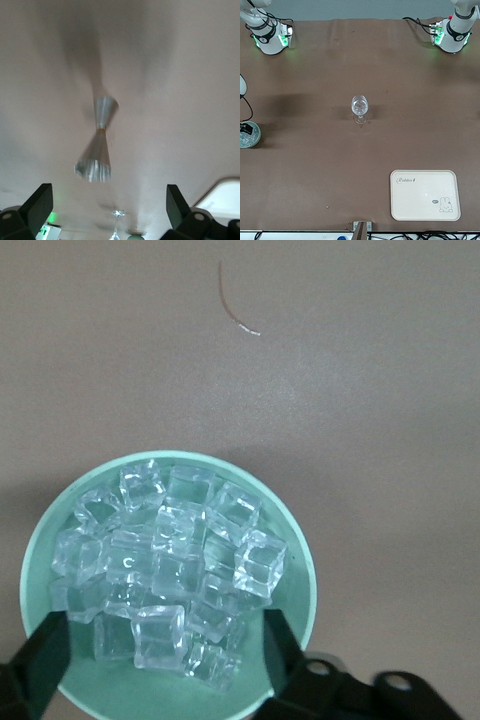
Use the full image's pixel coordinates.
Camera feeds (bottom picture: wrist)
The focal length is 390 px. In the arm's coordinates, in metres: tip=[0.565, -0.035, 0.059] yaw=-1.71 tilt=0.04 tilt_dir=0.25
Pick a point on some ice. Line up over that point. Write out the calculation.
Ice: at (169, 575)
Spot straight below the gripper: (169, 597)
Error right in the image ≈ -0.001 m
Error up in the image ≈ 0.011 m
Image right, in the arm's axes = (cos(yaw), sin(yaw)) = (cos(-1.71), sin(-1.71)) = (-0.139, -0.990)
Image up, in the arm's axes = (-sin(yaw), cos(yaw)) = (0.990, -0.139)
Move = error right * image right + error up * image up = -0.001 * (-0.139, -0.990) + 0.011 * (0.990, -0.139) = (0.011, -0.001) m
Target = tip + move = (0.565, -0.035) + (0.011, -0.001) = (0.576, -0.036) m
Length of the move = sqrt(0.011^2 + (-0.001)^2) = 0.011 m
Lined up before moving (within 0.02 m)? 0.011 < 0.02, so yes
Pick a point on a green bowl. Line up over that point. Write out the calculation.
Green bowl: at (40, 561)
Spot straight below the gripper: (169, 597)
Error right in the image ≈ -0.060 m
Error up in the image ≈ 0.022 m
Image right, in the arm's axes = (cos(yaw), sin(yaw)) = (cos(-1.71), sin(-1.71)) = (-0.139, -0.990)
Image up, in the arm's axes = (-sin(yaw), cos(yaw)) = (0.990, -0.139)
Move = error right * image right + error up * image up = -0.060 * (-0.139, -0.990) + 0.022 * (0.990, -0.139) = (0.030, 0.056) m
Target = tip + move = (0.565, -0.035) + (0.030, 0.056) = (0.595, 0.021) m
Length of the move = sqrt(0.030^2 + 0.056^2) = 0.064 m
Lined up before moving (within 0.02 m)? 0.064 >= 0.02, so no
